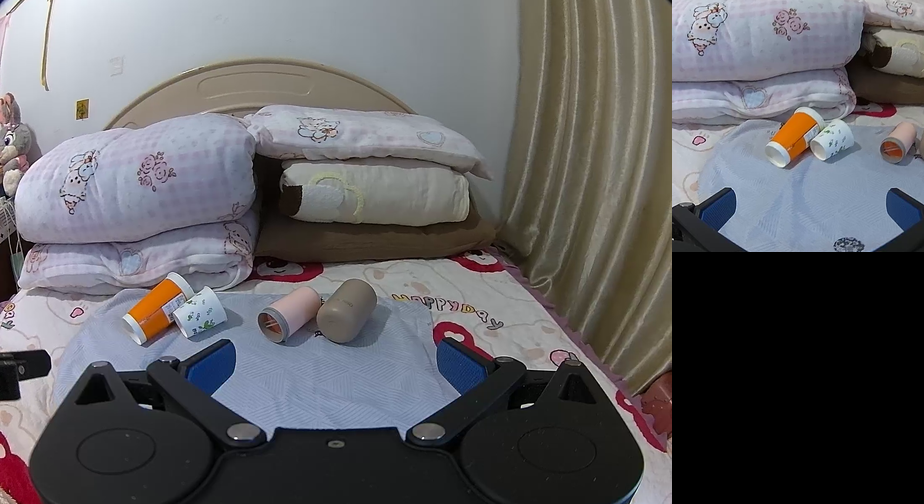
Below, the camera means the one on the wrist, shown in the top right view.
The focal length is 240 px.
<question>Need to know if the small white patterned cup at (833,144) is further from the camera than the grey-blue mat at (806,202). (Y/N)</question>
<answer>Y</answer>
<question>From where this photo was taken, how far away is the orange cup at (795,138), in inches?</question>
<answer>19.5 in</answer>
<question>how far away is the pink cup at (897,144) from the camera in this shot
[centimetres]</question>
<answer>47.9 cm</answer>
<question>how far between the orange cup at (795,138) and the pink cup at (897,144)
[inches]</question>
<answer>8.8 in</answer>
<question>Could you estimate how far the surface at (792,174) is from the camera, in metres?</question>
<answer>0.477 m</answer>
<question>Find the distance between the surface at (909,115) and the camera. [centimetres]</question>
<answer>71.1 cm</answer>
